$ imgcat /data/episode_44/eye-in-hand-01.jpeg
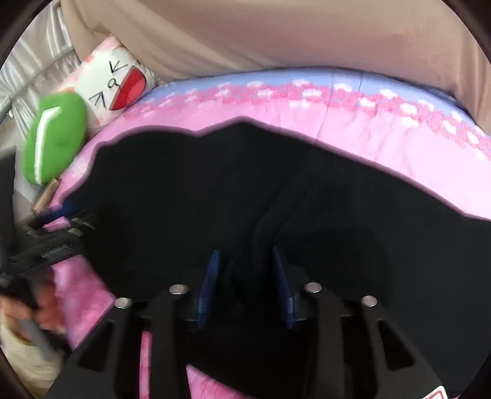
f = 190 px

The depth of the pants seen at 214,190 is 179 mm.
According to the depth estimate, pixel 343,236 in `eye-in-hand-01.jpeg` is 128 mm from the camera.
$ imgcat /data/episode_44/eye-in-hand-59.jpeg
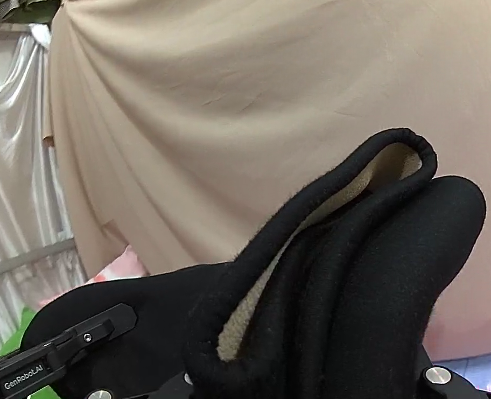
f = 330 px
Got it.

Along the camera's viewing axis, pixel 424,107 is 329 mm out.
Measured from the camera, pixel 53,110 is 868 mm away.
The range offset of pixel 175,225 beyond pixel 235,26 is 229 mm.
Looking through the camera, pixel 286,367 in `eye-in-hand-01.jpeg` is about 87 mm away.
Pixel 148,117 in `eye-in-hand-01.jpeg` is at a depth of 403 mm.
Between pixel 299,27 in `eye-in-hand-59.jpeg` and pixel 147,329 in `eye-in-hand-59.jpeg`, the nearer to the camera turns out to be pixel 147,329 in `eye-in-hand-59.jpeg`.
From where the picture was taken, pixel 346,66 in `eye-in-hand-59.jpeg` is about 368 mm away.
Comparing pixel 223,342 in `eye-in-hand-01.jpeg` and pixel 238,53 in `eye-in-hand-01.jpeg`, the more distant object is pixel 238,53 in `eye-in-hand-01.jpeg`.
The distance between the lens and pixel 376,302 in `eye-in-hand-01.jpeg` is 63 mm.
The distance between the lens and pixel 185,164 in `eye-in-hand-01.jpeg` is 206 mm.
